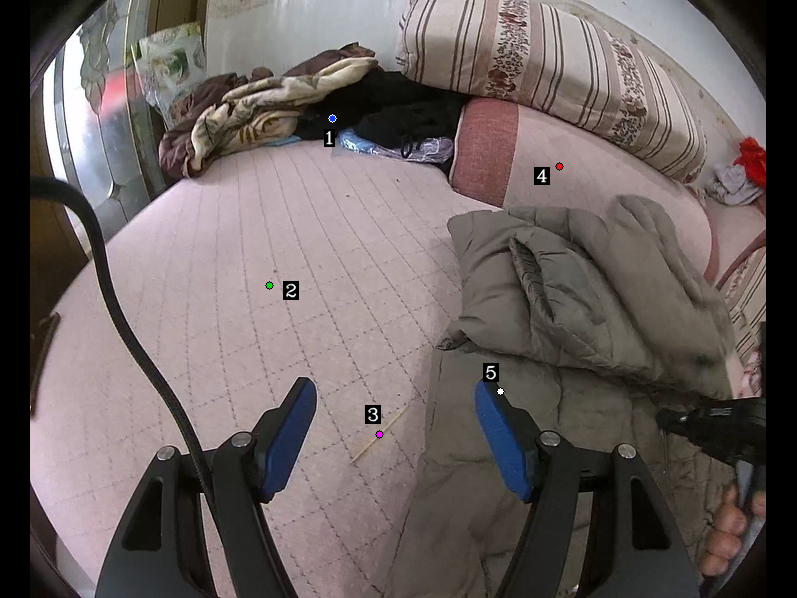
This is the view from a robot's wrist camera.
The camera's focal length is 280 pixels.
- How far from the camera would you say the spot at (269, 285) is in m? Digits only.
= 0.247
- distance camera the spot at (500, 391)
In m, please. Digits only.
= 0.099
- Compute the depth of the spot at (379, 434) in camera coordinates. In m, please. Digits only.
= 0.174
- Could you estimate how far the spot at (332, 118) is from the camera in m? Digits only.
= 0.494
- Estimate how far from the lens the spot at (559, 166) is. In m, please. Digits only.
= 0.395
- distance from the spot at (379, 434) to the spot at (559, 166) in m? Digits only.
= 0.501
